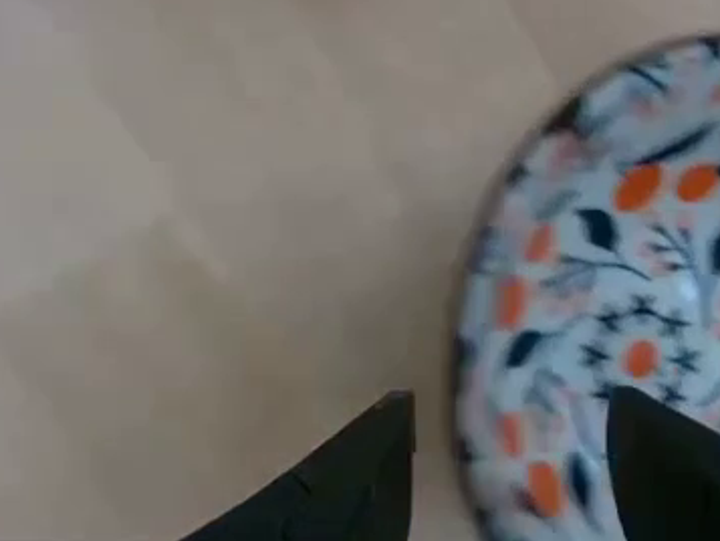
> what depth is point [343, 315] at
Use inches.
6.0
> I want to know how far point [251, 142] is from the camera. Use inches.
6.1
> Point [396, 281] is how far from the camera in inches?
6.1
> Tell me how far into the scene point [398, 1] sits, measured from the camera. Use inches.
6.4
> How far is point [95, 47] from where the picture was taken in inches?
6.0
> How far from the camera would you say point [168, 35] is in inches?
6.1
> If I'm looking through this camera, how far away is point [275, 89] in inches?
6.2
